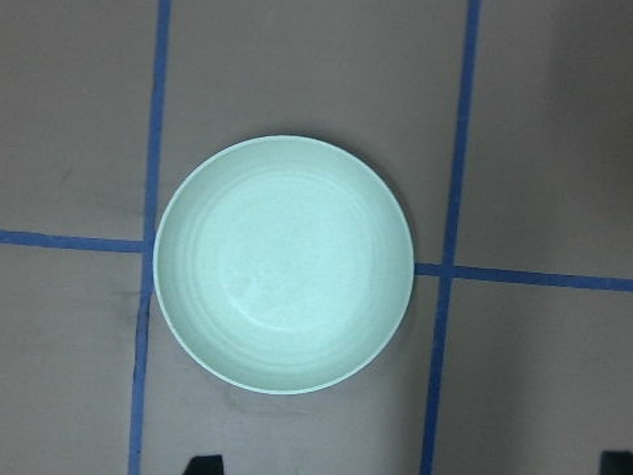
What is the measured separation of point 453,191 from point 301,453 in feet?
0.821

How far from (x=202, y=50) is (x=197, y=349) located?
0.773 ft

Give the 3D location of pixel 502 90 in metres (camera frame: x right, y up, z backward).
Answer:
(0.148, 0.116, -0.476)

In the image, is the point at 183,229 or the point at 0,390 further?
the point at 0,390

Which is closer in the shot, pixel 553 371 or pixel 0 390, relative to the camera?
pixel 553 371

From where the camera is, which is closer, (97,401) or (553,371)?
(553,371)

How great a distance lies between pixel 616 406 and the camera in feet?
1.592

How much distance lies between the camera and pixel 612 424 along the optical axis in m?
0.486

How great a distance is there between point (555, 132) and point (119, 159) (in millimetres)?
350

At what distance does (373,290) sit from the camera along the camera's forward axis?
490mm

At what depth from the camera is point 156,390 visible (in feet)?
1.694

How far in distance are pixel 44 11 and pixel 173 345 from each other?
28.5 centimetres

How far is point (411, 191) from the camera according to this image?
48.7 centimetres

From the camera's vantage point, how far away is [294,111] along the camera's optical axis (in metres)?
0.491

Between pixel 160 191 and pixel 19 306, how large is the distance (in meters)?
0.152

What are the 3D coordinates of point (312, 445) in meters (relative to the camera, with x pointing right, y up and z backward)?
(-0.003, -0.173, -0.508)

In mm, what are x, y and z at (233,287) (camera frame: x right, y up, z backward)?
(-67, -41, -501)

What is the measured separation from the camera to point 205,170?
0.474 meters

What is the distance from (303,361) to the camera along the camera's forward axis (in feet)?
1.625

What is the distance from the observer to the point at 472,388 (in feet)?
1.622

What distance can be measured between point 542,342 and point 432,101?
0.704 ft
